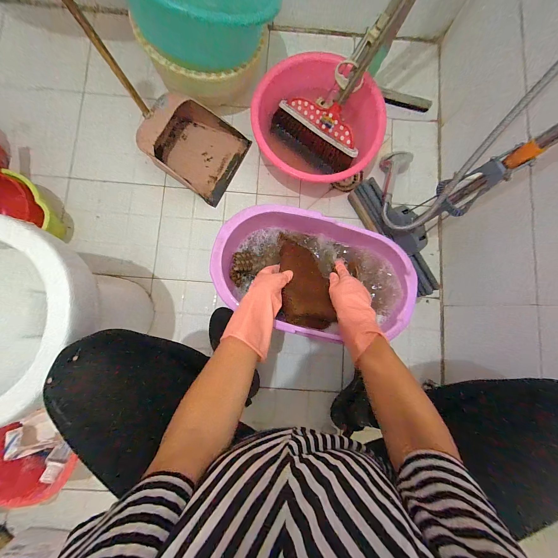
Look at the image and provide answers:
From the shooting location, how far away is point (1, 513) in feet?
2.357

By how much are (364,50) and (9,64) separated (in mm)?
1403

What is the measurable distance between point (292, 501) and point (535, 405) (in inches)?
17.82

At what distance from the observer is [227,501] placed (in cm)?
20.5

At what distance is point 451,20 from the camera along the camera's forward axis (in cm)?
84.7

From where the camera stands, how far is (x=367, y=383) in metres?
0.405

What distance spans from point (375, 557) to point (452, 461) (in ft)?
0.505

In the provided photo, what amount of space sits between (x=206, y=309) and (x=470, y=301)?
799 millimetres

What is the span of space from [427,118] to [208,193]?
83.6 centimetres

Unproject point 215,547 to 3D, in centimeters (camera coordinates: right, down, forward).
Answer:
(-4.5, 19.1, 17.5)

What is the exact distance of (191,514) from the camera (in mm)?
201

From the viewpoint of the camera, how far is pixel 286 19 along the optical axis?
91.1 cm

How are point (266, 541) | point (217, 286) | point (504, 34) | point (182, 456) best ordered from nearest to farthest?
1. point (266, 541)
2. point (182, 456)
3. point (217, 286)
4. point (504, 34)

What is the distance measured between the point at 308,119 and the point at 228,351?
72.6 cm

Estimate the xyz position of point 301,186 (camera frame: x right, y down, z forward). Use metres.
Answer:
(0.078, -0.319, 0.849)

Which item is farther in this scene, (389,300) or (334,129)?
(334,129)

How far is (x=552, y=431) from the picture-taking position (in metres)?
0.378

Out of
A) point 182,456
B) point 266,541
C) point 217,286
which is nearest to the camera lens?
point 266,541

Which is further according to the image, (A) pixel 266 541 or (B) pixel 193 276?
(B) pixel 193 276

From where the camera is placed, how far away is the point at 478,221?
0.686 meters

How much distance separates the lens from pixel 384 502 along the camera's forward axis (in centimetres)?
21.5

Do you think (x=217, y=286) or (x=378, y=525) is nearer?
(x=378, y=525)

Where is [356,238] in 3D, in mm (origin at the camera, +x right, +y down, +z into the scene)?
(208, -108, 662)
